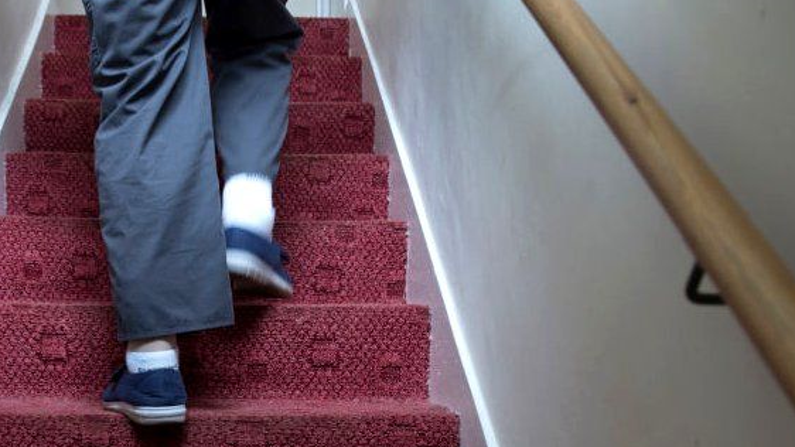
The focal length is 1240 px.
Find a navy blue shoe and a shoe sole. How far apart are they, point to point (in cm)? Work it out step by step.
Navy blue shoe: at (147, 395), depth ≈ 177.8 cm
Shoe sole: at (147, 412), depth ≈ 177.5 cm
Offset in the image plane ≈ 2.4 cm
Depth offset = 177.8 - 177.5 = 0.3 cm
Distance = √(offset in the image plane² + depth offset²) = √(2.4² + 0.3²) = 2.4 cm
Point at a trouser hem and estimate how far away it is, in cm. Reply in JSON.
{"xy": [177, 328], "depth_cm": 180.9}
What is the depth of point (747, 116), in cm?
114.2
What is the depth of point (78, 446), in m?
1.804
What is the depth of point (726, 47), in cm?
117.4
